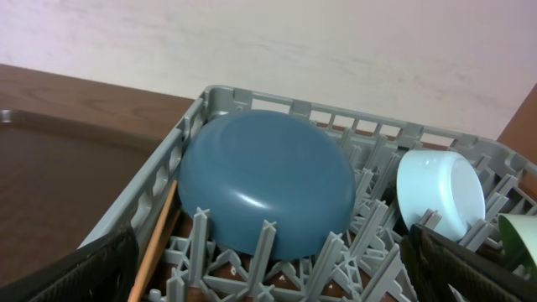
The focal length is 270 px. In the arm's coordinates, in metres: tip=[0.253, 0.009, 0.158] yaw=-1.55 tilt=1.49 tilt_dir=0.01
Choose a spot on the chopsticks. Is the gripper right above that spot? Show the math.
Chopsticks: at (155, 243)
Spot straight below the gripper: below the picture
Gap right in the picture ≈ -0.076 m
Gap up in the picture ≈ 0.094 m
Picture right, in the arm's axes = (cos(yaw), sin(yaw)) = (cos(-1.55), sin(-1.55)) = (0.021, -1.000)
Picture up, in the arm's axes = (-sin(yaw), cos(yaw)) = (1.000, 0.021)
Move = gap right · picture right + gap up · picture up = -0.076 · (0.021, -1.000) + 0.094 · (1.000, 0.021) = (0.092, 0.078) m
Goal = tip + move = (0.253, 0.009) + (0.092, 0.078) = (0.345, 0.087) m
Distance to move = √(0.092² + 0.078²) = 0.121 m
Lined up (within 0.02 m)? 0.121 ≥ 0.02, so no
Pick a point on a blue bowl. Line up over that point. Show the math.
Blue bowl: at (268, 181)
Spot straight below the gripper: below the picture
Gap right in the picture ≈ 0.012 m
Gap up in the picture ≈ 0.135 m
Picture right, in the arm's axes = (cos(yaw), sin(yaw)) = (cos(-1.55), sin(-1.55)) = (0.021, -1.000)
Picture up, in the arm's axes = (-sin(yaw), cos(yaw)) = (1.000, 0.021)
Move = gap right · picture right + gap up · picture up = 0.012 · (0.021, -1.000) + 0.135 · (1.000, 0.021) = (0.135, -0.009) m
Goal = tip + move = (0.253, 0.009) + (0.135, -0.009) = (0.388, 0.000) m
Distance to move = √(0.135² + (-0.009)²) = 0.135 m
Lined up before moving (within 0.02 m)? 0.135 ≥ 0.02, so no
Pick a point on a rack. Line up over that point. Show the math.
Rack: at (243, 99)
Spot straight below the gripper: below the picture
Gap right in the picture ≈ -0.028 m
Gap up in the picture ≈ 0.348 m
Picture right, in the arm's axes = (cos(yaw), sin(yaw)) = (cos(-1.55), sin(-1.55)) = (0.021, -1.000)
Picture up, in the arm's axes = (-sin(yaw), cos(yaw)) = (1.000, 0.021)
Move = gap right · picture right + gap up · picture up = -0.028 · (0.021, -1.000) + 0.348 · (1.000, 0.021) = (0.347, 0.035) m
Goal = tip + move = (0.253, 0.009) + (0.347, 0.035) = (0.600, 0.044) m
Distance to move = √(0.347² + 0.035²) = 0.349 m
Lined up before moving (within 0.02 m)? 0.349 ≥ 0.02, so no
